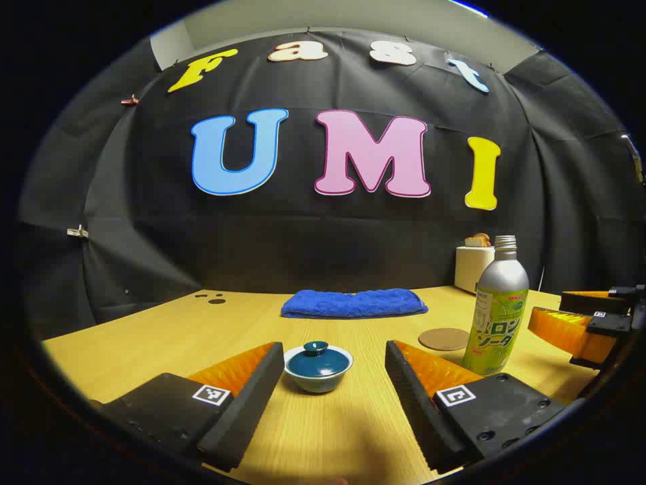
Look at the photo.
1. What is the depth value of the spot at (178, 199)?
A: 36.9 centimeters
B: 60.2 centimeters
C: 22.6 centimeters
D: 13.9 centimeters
B
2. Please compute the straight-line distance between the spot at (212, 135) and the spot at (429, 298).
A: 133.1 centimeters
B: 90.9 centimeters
B
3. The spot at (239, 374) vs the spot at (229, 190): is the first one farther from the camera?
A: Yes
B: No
B
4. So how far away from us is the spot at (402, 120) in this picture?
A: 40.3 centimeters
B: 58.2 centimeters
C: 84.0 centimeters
B
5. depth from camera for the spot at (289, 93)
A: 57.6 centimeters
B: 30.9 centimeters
A
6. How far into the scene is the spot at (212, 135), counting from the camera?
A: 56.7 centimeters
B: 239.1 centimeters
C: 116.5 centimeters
A
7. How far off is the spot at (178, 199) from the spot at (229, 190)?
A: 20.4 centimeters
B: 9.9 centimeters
A
